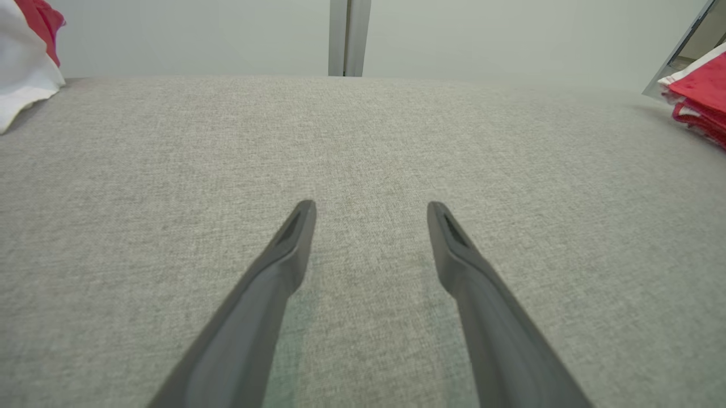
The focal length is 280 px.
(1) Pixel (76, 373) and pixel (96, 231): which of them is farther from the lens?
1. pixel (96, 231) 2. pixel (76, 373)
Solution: 1
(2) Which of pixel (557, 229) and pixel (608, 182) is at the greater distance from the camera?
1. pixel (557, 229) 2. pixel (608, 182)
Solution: 2
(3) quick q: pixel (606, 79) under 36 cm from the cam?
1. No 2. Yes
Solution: 1
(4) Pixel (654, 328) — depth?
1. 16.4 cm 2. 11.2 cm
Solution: 2
